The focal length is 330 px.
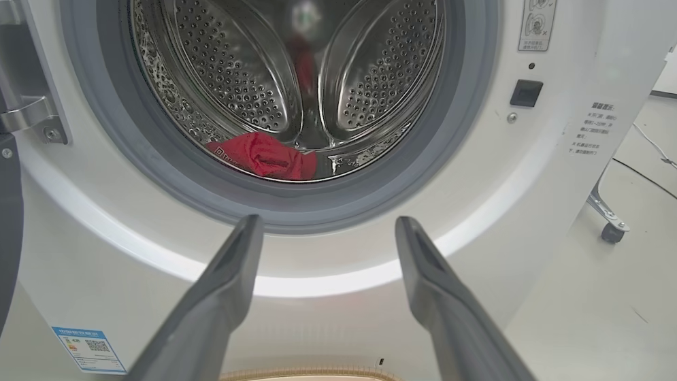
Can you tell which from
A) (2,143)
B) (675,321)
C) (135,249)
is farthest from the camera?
(675,321)

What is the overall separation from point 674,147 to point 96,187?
7.408 ft

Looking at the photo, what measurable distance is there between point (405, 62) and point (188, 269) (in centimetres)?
43.4

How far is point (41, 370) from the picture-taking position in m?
0.46

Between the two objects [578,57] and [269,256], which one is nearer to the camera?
[578,57]

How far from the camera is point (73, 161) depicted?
28.3cm

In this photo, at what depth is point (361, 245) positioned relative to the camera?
0.35 metres

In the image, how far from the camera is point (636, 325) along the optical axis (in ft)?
2.17

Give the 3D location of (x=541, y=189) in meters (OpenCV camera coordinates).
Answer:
(0.178, -0.001, 0.294)

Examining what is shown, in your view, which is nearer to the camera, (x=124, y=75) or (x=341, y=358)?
(x=124, y=75)

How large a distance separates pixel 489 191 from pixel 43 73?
37.8cm

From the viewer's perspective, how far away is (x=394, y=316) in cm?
39.0

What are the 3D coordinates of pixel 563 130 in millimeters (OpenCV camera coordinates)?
(179, -48, 263)

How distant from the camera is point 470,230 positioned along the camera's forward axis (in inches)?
12.75

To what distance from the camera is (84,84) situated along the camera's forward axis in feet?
0.80

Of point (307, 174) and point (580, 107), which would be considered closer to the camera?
point (580, 107)

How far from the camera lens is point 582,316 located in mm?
667

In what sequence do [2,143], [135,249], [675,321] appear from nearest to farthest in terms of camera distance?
[2,143] → [135,249] → [675,321]

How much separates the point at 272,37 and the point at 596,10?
0.41 meters

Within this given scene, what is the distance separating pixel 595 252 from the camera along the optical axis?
33.17 inches

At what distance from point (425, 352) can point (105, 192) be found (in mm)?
407

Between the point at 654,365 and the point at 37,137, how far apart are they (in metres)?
0.94

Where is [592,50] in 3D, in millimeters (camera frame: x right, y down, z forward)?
(182, -100, 230)
